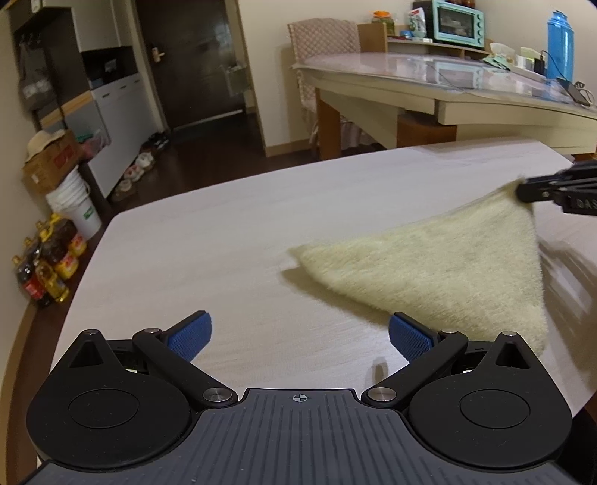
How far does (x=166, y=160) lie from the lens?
2192 millimetres

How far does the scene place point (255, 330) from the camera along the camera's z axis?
18.9 cm

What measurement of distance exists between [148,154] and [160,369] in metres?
2.620

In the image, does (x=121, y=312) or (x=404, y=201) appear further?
(x=404, y=201)

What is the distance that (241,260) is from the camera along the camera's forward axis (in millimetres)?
245

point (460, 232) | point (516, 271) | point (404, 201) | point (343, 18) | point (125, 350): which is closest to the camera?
point (125, 350)

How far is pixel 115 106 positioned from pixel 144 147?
567 millimetres

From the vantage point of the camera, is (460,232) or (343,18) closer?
(460,232)

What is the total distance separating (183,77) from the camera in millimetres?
2495

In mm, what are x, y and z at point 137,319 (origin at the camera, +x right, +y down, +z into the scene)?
(-139, 63, 205)

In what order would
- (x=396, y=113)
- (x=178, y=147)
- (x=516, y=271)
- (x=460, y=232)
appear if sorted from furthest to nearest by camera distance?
(x=178, y=147), (x=396, y=113), (x=460, y=232), (x=516, y=271)

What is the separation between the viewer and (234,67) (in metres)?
2.274

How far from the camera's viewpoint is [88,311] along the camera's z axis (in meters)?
0.214

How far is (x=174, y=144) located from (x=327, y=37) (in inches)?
73.89

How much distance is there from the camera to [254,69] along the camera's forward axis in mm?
1488

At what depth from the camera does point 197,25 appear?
212.6 centimetres

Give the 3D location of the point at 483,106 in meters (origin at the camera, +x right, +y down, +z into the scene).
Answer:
(0.315, -0.241, 0.361)

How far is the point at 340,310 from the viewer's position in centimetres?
19.4

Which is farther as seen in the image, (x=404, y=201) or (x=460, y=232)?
(x=404, y=201)

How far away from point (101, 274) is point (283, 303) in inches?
8.46

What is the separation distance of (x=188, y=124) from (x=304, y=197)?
3178 millimetres

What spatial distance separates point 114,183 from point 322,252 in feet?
7.141

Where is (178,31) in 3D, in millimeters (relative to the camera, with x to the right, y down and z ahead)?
(-1314, -2312, 2127)
